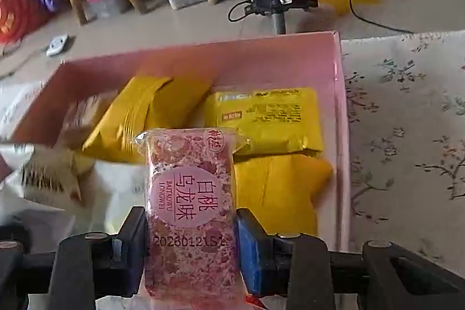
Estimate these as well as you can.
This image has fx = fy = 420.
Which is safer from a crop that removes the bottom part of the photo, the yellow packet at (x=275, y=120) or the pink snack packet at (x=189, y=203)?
the yellow packet
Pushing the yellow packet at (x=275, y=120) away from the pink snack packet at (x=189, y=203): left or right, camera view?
right
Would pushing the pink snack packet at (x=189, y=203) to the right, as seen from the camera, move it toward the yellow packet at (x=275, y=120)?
yes
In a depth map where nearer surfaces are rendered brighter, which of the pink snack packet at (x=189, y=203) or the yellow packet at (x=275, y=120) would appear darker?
the yellow packet
